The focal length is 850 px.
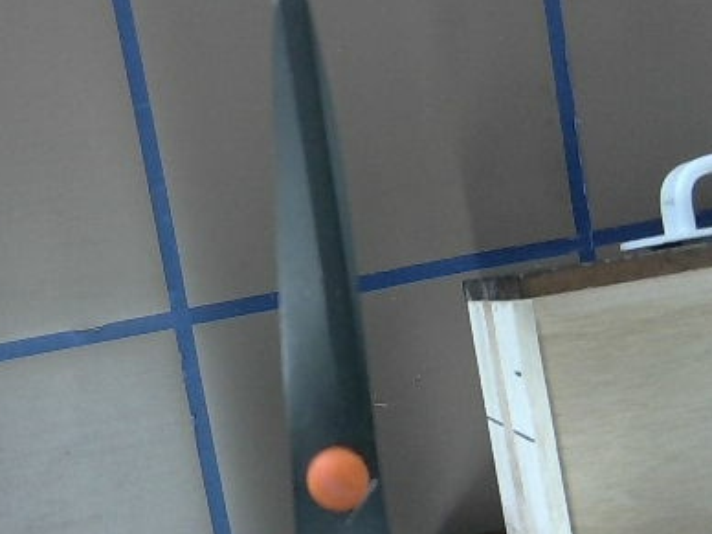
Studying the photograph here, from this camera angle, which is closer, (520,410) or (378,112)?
(520,410)

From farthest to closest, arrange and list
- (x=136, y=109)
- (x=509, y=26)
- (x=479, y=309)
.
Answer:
(x=509, y=26) > (x=136, y=109) > (x=479, y=309)

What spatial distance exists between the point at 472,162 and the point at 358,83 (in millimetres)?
80

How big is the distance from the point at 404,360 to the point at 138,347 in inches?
6.12

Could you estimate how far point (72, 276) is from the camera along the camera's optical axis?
0.470 m

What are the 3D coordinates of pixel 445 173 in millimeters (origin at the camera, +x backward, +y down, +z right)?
(-501, -54, 51)

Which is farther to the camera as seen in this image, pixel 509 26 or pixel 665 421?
pixel 509 26

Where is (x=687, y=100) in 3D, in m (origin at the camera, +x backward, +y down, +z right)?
(-0.522, -0.098, 0.193)

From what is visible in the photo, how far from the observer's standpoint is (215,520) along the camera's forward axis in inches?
19.34

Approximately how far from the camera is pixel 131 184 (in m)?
0.473

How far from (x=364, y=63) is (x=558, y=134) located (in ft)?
0.398

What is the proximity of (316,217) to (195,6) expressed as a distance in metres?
0.367

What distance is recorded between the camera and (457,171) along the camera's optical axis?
502 millimetres

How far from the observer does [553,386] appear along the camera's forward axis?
1.297ft

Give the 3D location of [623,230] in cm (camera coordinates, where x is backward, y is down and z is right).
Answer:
(-52.0, -2.2, 15.7)

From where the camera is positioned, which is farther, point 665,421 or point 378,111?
point 378,111

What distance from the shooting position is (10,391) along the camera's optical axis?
46.8 centimetres

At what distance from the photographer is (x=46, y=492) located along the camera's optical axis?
475 mm

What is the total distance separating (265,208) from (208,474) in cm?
15.9

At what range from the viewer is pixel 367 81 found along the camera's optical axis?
1.611ft

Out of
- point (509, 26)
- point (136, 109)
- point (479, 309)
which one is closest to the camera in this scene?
point (479, 309)

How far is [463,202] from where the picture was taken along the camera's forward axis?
0.504 metres

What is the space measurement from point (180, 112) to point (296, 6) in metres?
0.337
